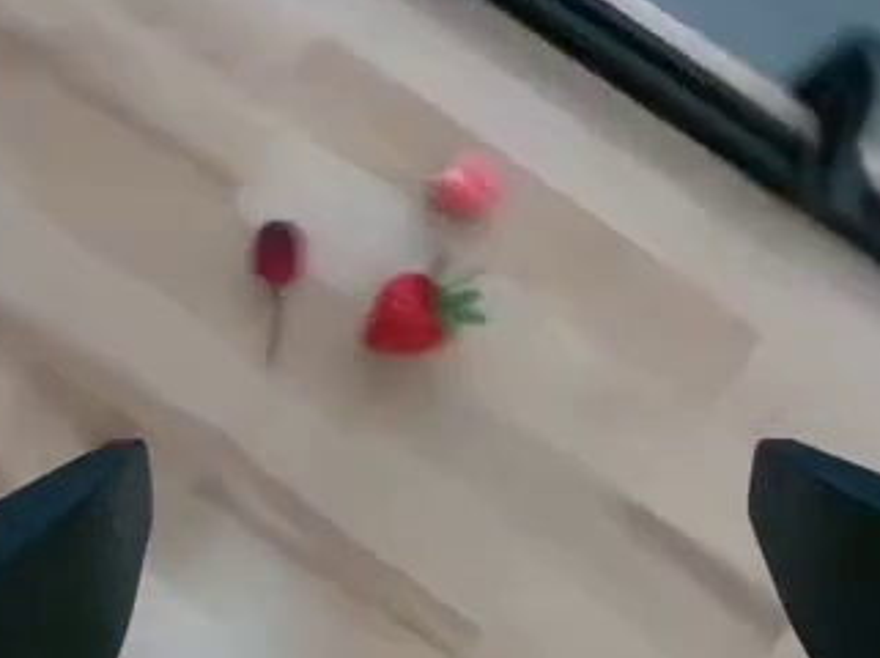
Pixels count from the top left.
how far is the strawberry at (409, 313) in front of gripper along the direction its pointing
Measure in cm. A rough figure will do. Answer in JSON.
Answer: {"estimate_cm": 22}
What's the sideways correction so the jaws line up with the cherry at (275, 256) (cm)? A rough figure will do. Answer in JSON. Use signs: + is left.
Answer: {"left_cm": 6}
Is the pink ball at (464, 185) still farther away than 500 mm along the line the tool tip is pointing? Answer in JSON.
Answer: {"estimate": false}
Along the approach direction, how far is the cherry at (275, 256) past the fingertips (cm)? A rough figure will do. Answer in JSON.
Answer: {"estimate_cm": 24}
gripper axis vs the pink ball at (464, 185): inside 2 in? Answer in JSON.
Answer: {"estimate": true}
